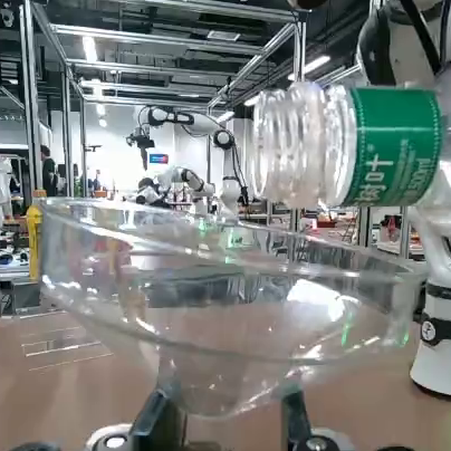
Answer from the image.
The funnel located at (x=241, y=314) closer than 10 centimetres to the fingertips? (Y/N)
Y.
